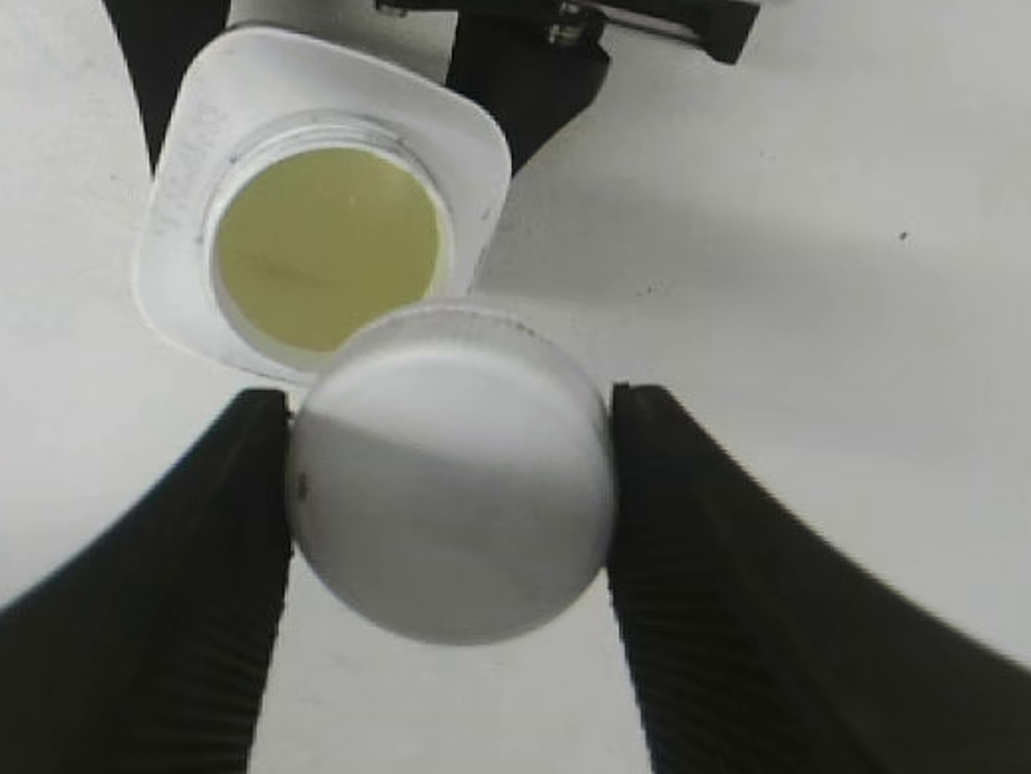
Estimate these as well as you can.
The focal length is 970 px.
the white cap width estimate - 37 mm.
